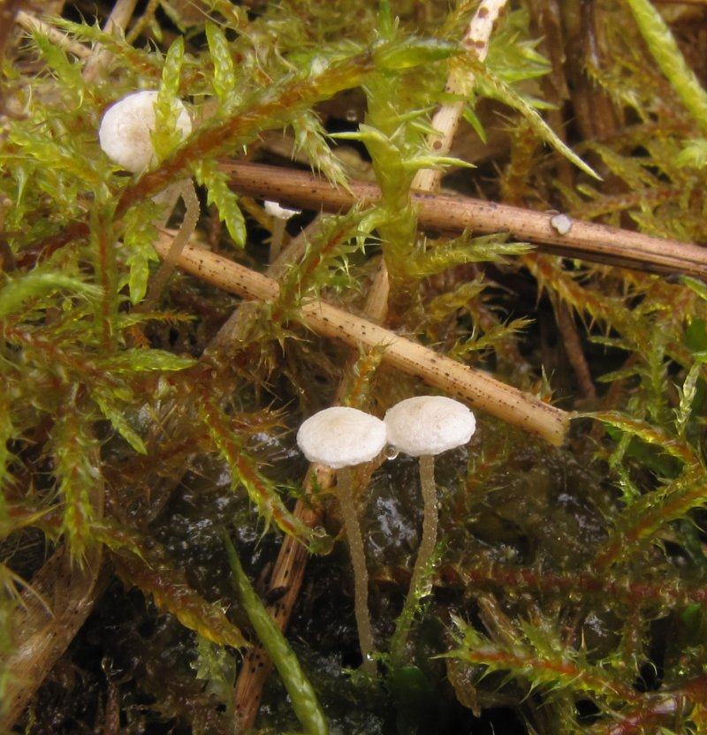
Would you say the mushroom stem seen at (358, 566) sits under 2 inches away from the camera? nope
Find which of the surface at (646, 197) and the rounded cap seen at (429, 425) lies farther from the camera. surface at (646, 197)
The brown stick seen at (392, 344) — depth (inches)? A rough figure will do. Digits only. 4
